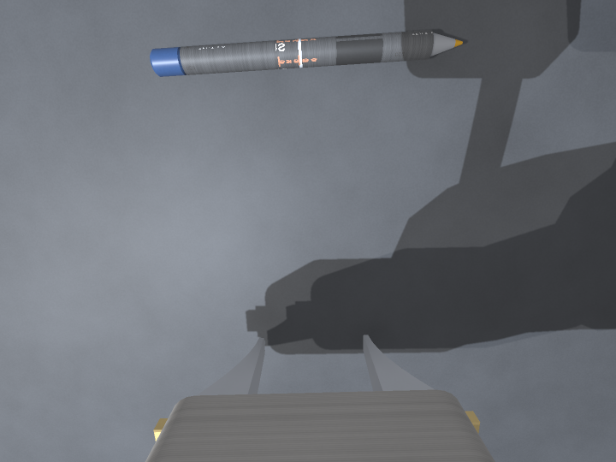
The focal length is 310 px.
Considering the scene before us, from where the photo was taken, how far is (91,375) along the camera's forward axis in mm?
180

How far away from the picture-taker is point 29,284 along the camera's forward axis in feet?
0.547

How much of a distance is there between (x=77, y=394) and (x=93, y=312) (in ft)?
0.185

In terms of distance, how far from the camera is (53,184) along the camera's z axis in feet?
0.503

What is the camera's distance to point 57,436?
0.191 metres

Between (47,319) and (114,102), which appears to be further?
(47,319)

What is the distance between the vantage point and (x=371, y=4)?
13.2 centimetres

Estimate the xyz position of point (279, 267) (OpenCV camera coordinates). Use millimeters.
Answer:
(-15, 19, 162)

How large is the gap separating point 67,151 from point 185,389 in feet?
0.462

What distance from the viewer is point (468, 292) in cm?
16.4

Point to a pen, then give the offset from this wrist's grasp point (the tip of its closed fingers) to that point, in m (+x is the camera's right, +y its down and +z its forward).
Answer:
(299, 53), offset (-0.006, -0.133, -0.041)

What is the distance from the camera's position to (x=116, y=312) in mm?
170

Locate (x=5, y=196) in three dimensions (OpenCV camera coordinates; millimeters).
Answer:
(-150, -17, 155)

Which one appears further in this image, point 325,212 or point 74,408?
point 74,408

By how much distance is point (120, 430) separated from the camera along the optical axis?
0.622 feet

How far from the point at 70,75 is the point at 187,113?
5.4 cm

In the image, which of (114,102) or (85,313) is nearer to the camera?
(114,102)

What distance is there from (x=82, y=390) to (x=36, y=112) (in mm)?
153
